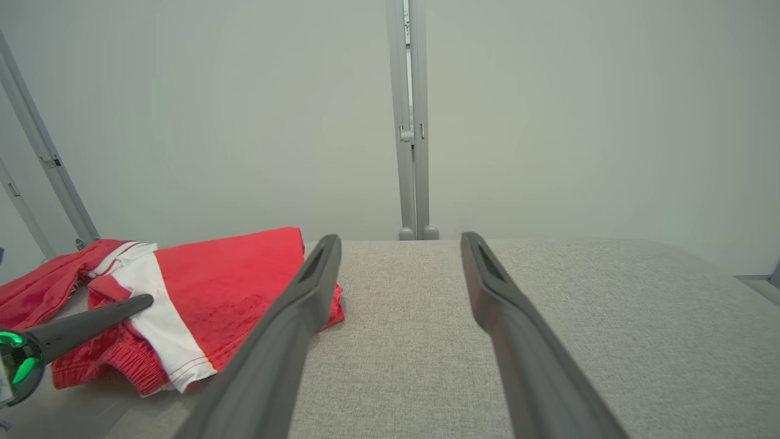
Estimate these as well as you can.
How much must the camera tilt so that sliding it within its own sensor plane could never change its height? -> 67°
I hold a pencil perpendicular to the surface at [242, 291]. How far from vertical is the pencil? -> 8°
